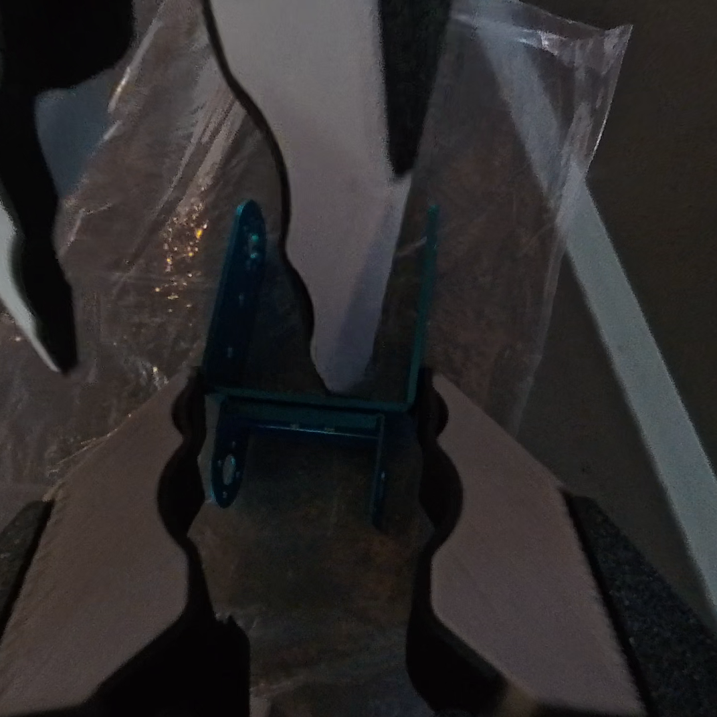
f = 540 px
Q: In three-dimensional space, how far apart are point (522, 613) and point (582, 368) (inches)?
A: 3.9 in
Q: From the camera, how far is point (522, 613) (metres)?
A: 0.070 m
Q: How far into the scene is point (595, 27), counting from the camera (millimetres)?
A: 203 mm
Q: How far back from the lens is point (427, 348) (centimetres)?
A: 16.3 cm
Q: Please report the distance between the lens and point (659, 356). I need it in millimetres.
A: 155 mm
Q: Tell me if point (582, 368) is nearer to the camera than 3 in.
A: no
